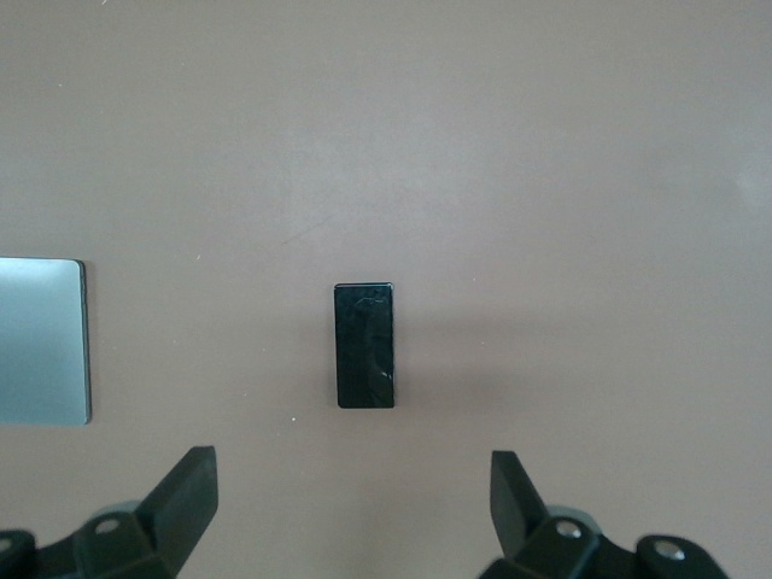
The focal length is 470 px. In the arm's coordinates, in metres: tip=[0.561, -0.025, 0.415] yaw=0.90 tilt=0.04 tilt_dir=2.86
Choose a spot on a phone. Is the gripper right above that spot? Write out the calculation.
Phone: pixel (363, 304)
Spot straight below the gripper: (382, 312)
Error right in the image ≈ -0.022 m
Error up in the image ≈ 0.010 m
Image right, in the arm's axes = (cos(yaw), sin(yaw)) = (cos(0.90), sin(0.90)) = (0.622, 0.783)
Image up, in the arm's axes = (-sin(yaw), cos(yaw)) = (-0.783, 0.622)
Move = error right × image right + error up × image up = -0.022 × (0.622, 0.783) + 0.010 × (-0.783, 0.622) = (-0.022, -0.011) m
Target = tip + move = (0.561, -0.025) + (-0.022, -0.011) = (0.539, -0.036) m
Length of the move = √((-0.022)² + (-0.011)²) = 0.025 m
Lined up (within 0.02 m)? 0.025 ≥ 0.02, so no
